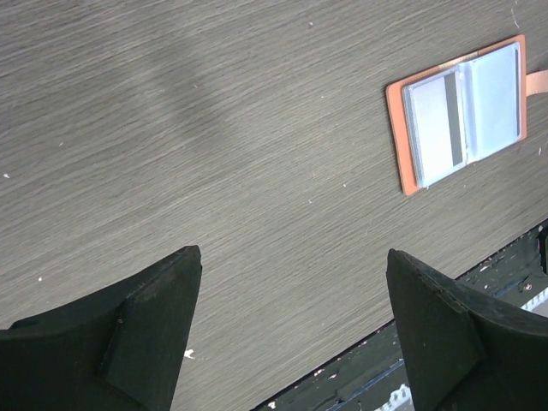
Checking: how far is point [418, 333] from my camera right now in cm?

10.7

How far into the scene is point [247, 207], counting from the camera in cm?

29.7

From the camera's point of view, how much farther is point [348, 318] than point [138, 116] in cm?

12.1

